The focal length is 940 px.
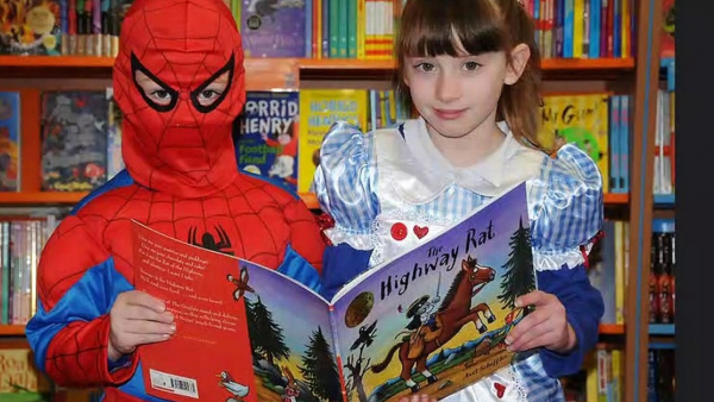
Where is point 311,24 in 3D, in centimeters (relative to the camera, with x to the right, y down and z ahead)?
(-12, -45, 238)

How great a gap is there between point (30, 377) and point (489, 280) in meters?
1.60

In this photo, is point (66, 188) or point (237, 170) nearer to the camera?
point (237, 170)

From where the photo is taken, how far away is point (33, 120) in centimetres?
241

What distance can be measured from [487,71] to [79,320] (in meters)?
0.72

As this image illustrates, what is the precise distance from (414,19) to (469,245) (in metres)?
0.36

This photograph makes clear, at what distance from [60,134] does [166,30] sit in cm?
106

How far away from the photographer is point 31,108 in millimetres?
2408

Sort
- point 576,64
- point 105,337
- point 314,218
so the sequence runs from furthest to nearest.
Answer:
point 576,64, point 314,218, point 105,337

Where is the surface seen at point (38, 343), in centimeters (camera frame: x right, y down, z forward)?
(-48, 22, 143)

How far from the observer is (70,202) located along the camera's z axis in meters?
2.41

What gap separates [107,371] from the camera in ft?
4.54

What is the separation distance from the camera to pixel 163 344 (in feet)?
4.43

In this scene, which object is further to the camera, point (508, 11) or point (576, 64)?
point (576, 64)

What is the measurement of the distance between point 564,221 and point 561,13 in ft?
3.76

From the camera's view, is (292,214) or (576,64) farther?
(576,64)

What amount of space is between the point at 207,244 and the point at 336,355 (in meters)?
0.36

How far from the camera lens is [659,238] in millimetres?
2464

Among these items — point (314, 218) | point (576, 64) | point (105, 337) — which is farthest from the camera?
point (576, 64)

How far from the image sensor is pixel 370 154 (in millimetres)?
1458

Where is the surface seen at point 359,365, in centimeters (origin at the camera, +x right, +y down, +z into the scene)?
(0, 22, 124)

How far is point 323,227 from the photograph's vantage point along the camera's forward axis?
1.48 meters

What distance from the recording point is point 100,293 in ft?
4.82
